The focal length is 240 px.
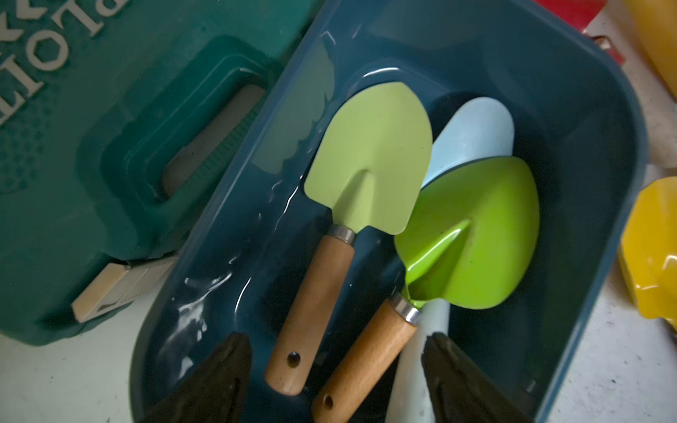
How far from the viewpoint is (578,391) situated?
171 mm

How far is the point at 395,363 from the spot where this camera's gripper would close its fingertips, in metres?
0.069

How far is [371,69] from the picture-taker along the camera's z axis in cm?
16.3

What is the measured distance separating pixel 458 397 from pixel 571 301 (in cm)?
8.1

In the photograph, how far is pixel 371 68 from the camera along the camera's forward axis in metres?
0.163

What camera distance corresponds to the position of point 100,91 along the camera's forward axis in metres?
0.108

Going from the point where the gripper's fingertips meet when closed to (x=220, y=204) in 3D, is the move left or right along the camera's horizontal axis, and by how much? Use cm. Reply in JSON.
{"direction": "left", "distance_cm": 4.8}

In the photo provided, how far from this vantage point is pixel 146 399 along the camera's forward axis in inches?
3.57

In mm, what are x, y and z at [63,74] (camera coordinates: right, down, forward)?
(-124, -58, 107)

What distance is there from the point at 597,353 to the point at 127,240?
1.009 feet

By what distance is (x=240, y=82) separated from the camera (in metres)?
0.138

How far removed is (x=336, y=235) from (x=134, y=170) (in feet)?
0.370

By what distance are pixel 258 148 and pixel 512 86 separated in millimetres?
153

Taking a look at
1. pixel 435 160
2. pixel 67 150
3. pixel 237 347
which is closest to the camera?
pixel 237 347

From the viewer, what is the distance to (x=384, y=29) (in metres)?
0.141

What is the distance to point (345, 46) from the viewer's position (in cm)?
13.0

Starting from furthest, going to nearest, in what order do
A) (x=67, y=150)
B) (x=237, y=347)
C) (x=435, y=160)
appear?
1. (x=435, y=160)
2. (x=67, y=150)
3. (x=237, y=347)

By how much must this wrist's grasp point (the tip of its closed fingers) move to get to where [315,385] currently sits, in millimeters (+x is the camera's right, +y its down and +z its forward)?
(-15, 55, 57)

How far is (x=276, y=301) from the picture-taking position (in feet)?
0.496

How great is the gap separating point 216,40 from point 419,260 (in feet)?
0.487

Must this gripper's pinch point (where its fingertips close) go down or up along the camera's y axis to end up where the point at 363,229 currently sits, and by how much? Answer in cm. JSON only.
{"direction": "up", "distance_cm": 3.9}

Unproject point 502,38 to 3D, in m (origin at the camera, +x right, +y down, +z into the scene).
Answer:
(0.089, -0.087, 0.127)

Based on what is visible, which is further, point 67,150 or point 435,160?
point 435,160

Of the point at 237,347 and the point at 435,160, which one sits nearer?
the point at 237,347

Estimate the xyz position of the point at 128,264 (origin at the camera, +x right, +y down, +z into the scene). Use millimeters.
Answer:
(-100, 24, 112)

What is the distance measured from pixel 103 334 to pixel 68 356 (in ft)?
0.078

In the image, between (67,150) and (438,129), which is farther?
(438,129)
